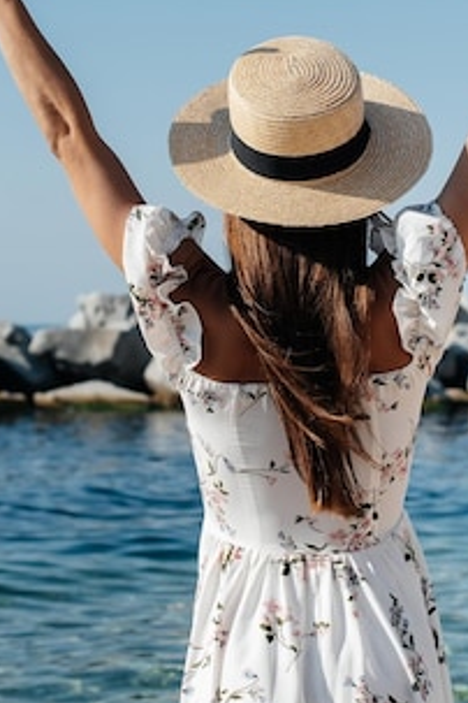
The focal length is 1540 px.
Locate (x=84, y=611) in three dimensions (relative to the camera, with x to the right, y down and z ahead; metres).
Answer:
(-0.83, 1.44, 8.63)

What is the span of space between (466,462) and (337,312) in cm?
1329

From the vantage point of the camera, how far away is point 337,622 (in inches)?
95.2

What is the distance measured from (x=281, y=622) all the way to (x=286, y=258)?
0.57 metres

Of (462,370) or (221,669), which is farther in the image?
(462,370)

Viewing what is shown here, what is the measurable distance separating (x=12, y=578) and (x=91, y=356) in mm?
11005

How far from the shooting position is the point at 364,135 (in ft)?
8.03

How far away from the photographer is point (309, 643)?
7.89ft

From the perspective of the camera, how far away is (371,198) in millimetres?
2331

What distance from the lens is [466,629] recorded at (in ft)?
26.2

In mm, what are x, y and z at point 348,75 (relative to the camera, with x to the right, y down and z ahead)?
(180, -433, 2397)

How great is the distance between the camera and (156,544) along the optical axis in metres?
10.8

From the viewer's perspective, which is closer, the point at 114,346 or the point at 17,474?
the point at 17,474

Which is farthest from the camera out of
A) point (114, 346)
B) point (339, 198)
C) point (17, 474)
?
point (114, 346)

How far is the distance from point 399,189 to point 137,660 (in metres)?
5.39

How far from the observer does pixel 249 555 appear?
2.47 metres

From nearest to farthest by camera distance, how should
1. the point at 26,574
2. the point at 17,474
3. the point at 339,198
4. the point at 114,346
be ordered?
the point at 339,198 → the point at 26,574 → the point at 17,474 → the point at 114,346

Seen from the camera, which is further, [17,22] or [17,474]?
[17,474]

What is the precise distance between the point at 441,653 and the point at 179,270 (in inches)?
30.4

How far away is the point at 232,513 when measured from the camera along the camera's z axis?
247 cm

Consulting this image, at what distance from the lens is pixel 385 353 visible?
2.38m

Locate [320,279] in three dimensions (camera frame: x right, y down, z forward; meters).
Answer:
(0.13, -0.11, 2.32)

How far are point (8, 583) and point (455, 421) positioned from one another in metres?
10.7
